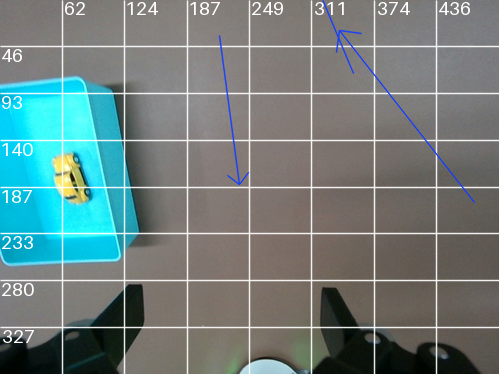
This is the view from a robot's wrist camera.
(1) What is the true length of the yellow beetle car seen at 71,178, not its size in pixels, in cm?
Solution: 10.0 cm
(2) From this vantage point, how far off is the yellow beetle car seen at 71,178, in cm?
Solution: 59.1 cm
